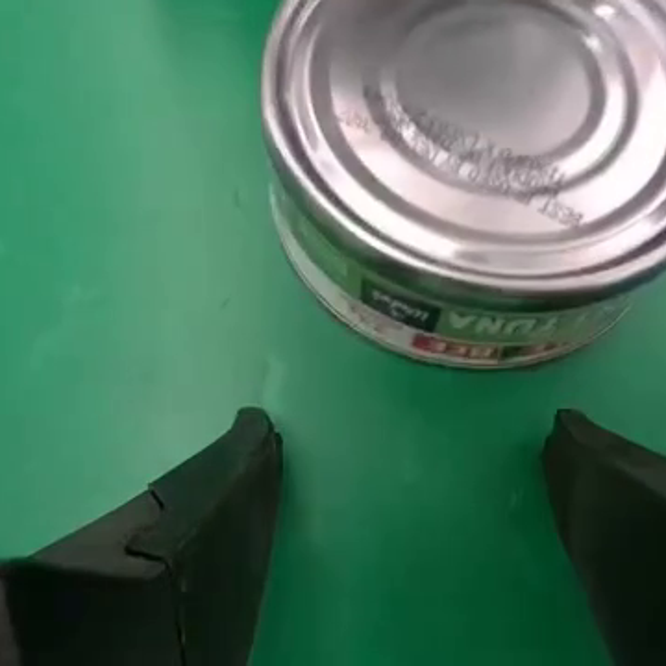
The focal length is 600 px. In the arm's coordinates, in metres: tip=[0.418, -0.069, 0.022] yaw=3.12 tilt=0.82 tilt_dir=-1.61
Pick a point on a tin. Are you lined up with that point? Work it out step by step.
Tin: at (504, 135)
Spot straight below the gripper: (407, 453)
Gap right in the image ≈ 0.014 m
Gap up in the image ≈ 0.040 m
Image right, in the arm's axes = (cos(yaw), sin(yaw)) = (cos(3.12), sin(3.12)) = (-1.000, 0.022)
Image up, in the arm's axes = (-sin(yaw), cos(yaw)) = (-0.022, -1.000)
Move = gap right × image right + gap up × image up = 0.014 × (-1.000, 0.022) + 0.040 × (-0.022, -1.000) = (-0.015, -0.040) m
New position = tip + move = (0.418, -0.069) + (-0.015, -0.040) = (0.403, -0.109) m
Length of the move = √((-0.015)² + (-0.040)²) = 0.043 m
Lined up (within 0.02 m)? 0.043 ≥ 0.02, so no
